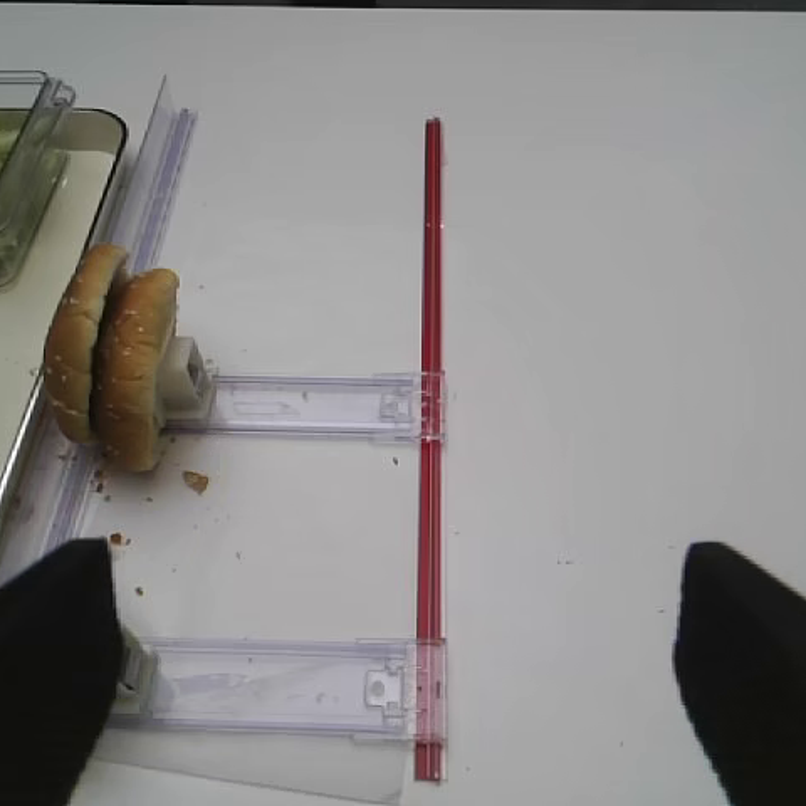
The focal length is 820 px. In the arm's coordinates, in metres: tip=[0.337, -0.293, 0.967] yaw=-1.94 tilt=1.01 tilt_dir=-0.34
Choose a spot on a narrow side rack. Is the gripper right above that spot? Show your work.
Narrow side rack: at (304, 403)
Spot straight below the gripper: below the image
Error right in the image ≈ -0.055 m
Error up in the image ≈ 0.188 m
Image right, in the arm's axes = (cos(yaw), sin(yaw)) = (cos(-1.94), sin(-1.94)) = (-0.361, -0.933)
Image up, in the arm's axes = (-sin(yaw), cos(yaw)) = (0.933, -0.361)
Move = error right · image right + error up · image up = -0.055 · (-0.361, -0.933) + 0.188 · (0.933, -0.361) = (0.195, -0.017) m
Target = tip + move = (0.337, -0.293) + (0.195, -0.017) = (0.532, -0.310) m
Length of the move = √(0.195² + (-0.017)²) = 0.196 m
Lined up (within 0.02 m)? 0.196 ≥ 0.02, so no
